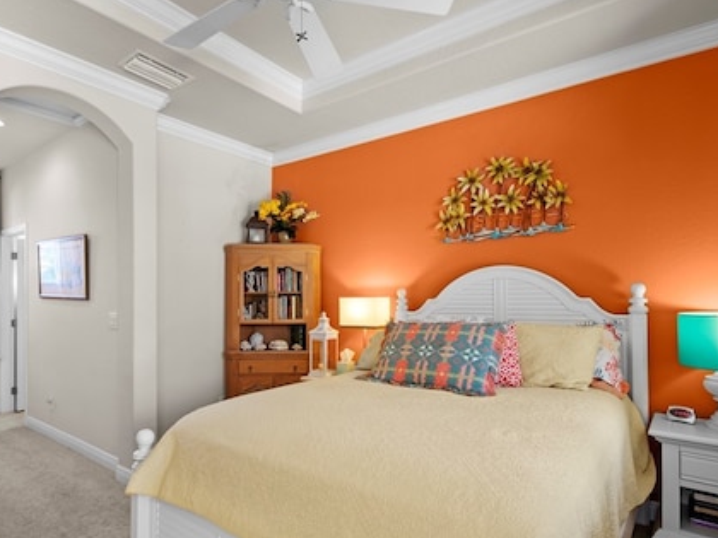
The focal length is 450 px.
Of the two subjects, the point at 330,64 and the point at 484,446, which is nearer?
the point at 484,446

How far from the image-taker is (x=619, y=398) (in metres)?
2.28

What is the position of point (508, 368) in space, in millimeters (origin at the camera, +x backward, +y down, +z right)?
(-2409, 536, 784)

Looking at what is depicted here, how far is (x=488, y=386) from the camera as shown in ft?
7.09

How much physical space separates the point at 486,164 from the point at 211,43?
1946 millimetres

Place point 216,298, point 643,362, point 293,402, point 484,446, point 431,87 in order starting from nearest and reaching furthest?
point 484,446, point 293,402, point 643,362, point 431,87, point 216,298

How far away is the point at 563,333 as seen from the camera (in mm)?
2499

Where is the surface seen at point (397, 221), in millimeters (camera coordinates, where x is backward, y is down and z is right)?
(-3643, -365, 290)

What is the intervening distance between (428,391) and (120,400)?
7.27 ft

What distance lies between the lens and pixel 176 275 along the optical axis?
3.49m

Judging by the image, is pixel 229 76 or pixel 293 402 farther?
pixel 229 76

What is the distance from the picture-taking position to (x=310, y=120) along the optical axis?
3.63 m

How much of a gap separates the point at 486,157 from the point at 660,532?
7.79 ft

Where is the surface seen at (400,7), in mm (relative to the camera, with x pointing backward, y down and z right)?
(-1863, -1015, 154)

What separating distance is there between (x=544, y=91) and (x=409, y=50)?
902mm

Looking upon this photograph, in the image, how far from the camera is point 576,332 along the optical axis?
248cm

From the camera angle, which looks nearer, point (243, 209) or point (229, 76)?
point (229, 76)

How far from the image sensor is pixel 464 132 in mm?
3362

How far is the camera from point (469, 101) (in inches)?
131

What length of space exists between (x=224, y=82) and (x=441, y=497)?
2.78 metres

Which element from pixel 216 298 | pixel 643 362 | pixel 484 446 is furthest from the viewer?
pixel 216 298

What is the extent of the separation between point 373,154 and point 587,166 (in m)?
1.59

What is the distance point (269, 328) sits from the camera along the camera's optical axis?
13.2 feet
